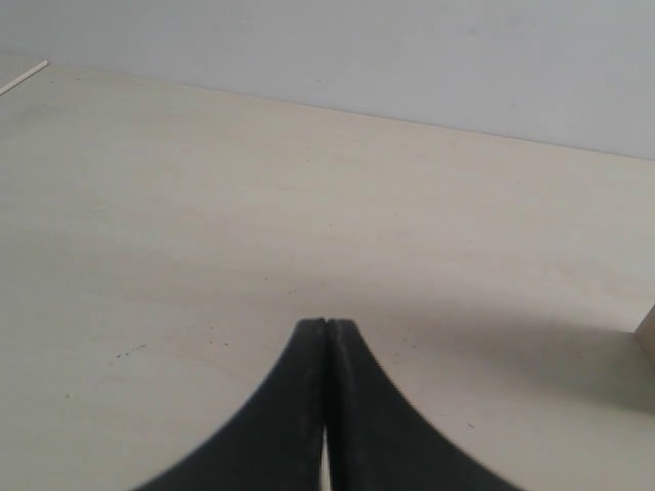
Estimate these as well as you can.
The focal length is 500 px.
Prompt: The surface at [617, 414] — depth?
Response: 33.2 centimetres

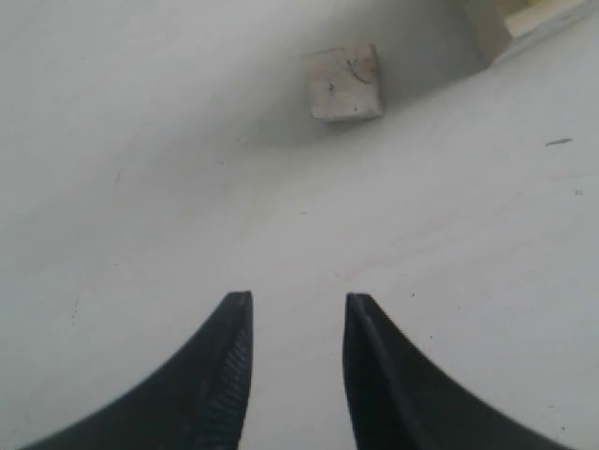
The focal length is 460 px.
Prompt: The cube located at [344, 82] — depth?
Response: 26.7 centimetres

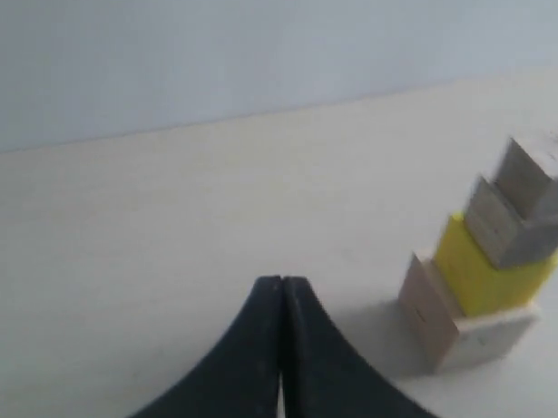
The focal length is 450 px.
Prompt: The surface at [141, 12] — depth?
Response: 52.5 centimetres

